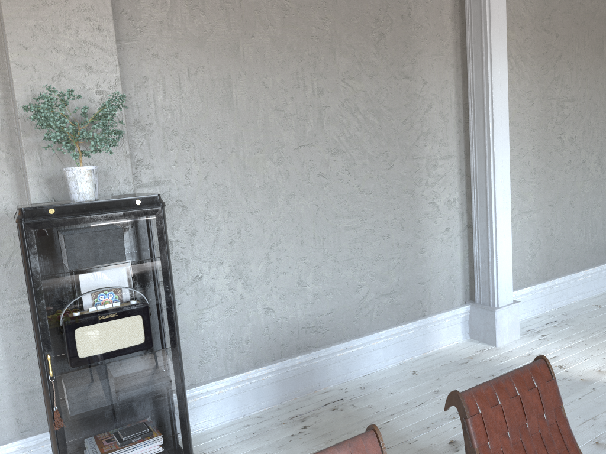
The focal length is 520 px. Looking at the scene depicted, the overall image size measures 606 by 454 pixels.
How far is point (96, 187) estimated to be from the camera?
7.45 feet

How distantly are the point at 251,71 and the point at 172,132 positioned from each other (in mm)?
613

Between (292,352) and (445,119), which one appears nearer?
(292,352)

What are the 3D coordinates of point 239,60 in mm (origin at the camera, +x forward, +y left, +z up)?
(3098, 510, 988)

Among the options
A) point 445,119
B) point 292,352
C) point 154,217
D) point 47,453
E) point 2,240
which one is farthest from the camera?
point 445,119

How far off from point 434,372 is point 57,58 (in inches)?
118

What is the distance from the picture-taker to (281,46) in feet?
10.6

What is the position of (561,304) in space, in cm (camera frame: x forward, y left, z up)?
(494, -222, -73)

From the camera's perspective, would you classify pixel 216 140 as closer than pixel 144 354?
No

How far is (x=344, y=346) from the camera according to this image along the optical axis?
11.9 ft

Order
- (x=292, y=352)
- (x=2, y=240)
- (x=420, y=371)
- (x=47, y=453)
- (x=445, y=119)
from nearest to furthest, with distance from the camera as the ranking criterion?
(x=2, y=240) < (x=47, y=453) < (x=292, y=352) < (x=420, y=371) < (x=445, y=119)

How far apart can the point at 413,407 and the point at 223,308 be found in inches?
52.0

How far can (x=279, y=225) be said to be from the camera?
3.32 m

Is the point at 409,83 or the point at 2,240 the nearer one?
the point at 2,240

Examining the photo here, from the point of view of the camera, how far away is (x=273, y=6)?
3187mm

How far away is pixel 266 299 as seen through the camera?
332 cm

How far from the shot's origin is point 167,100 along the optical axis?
2895 millimetres

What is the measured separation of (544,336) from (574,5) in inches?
116

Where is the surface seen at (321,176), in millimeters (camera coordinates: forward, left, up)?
(3463, 26, 334)

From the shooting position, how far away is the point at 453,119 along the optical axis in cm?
405

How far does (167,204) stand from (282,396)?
1.45 meters

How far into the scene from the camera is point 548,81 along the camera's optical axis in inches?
182

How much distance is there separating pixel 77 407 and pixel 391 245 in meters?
2.31
